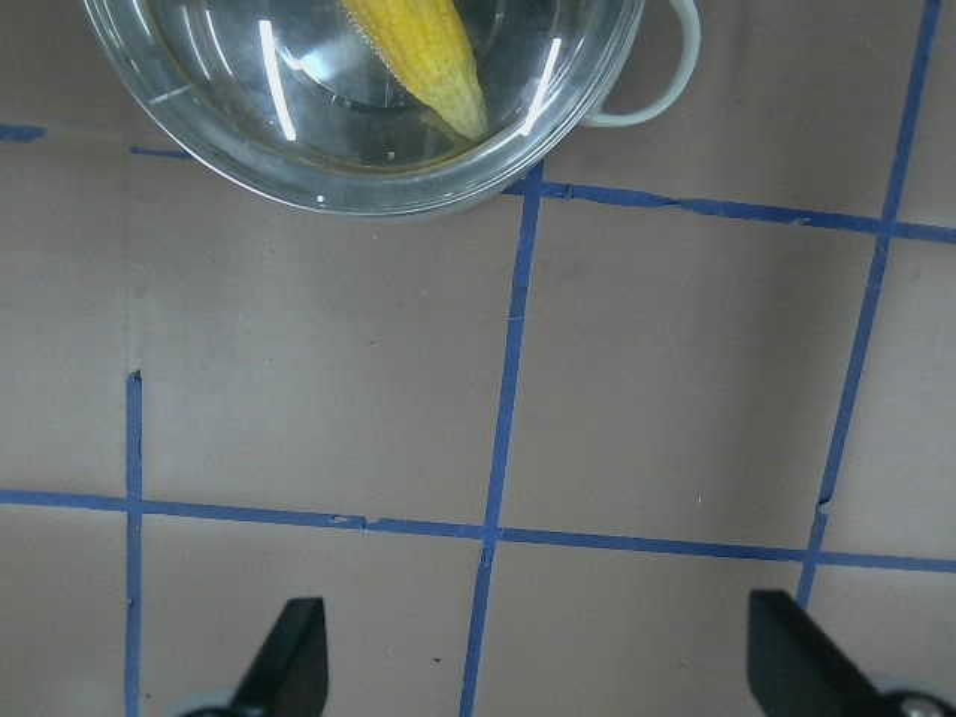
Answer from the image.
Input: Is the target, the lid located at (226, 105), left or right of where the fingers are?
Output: left
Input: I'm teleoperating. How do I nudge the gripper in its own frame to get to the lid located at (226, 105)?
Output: left by 14.0 cm, up by 16.7 cm and forward by 20.2 cm
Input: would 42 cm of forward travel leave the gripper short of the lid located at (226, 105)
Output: no
